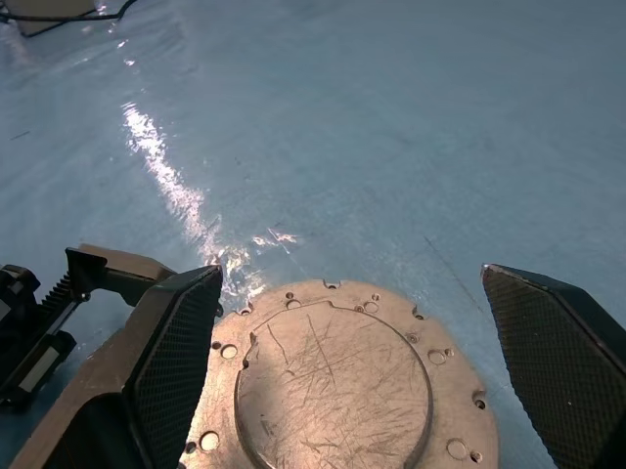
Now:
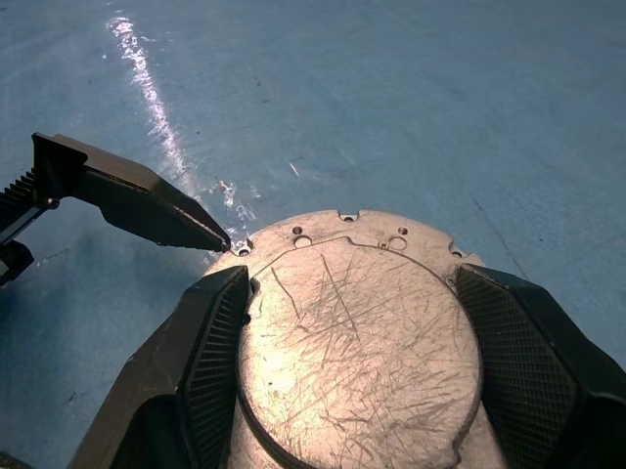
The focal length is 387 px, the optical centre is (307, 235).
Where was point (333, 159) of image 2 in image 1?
[305, 220]
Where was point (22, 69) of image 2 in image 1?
[48, 183]
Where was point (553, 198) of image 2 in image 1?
[491, 225]
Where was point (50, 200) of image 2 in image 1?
[83, 295]
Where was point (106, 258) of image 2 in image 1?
hidden
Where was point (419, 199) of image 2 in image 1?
[378, 244]
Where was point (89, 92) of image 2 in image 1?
[103, 193]
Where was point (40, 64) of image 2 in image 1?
[62, 176]
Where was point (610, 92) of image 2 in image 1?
[538, 118]
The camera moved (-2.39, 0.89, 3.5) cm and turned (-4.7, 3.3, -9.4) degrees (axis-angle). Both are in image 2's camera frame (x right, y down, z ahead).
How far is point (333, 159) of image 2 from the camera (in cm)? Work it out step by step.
Match in image 1: (305, 220)
Lens distortion: small
Without the rotation = (305, 220) rotated by (4.7, -3.3, 9.4) degrees = (288, 186)
Shift in x = 288 - 333 = -45 px
Pixels from centre = 288 - 307 = -19 px
Depth = (focal length · move right - pixels from centre · move ahead) / shift = (387 · (-2.39) - (-19) · 3.5) / (-45) = (-924.93 - (-66.5)) / (-45) = -858.43 / (-45) = 19.1 cm
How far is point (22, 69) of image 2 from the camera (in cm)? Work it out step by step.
Match in image 1: (48, 183)
Lens distortion: small
Without the rotation = (48, 183) rotated by (4.7, -3.3, 9.4) degrees = (25, 101)
Shift in y = 101 - 69 = 32 px
Pixels from centre = 101 - 235 = -134 px
Depth = (focal length · move down - pixels from centre · move ahead) / shift = (387 · 0.89 - (-134) · 3.5) / 32 = (344.43 - (-469)) / 32 = 813.43 / 32 = 25.4 cm
